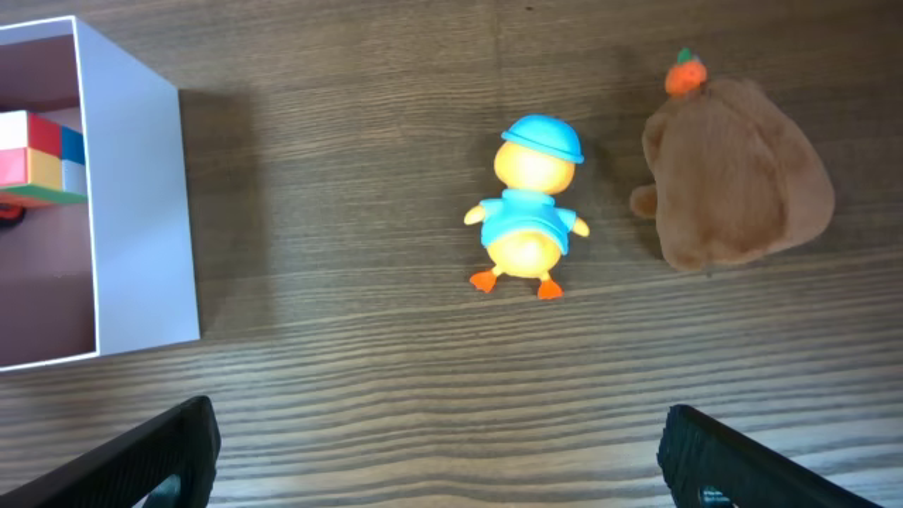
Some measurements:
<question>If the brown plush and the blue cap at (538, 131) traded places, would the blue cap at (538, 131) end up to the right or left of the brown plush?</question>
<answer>right</answer>
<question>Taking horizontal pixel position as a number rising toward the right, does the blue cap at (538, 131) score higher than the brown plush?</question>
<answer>no</answer>
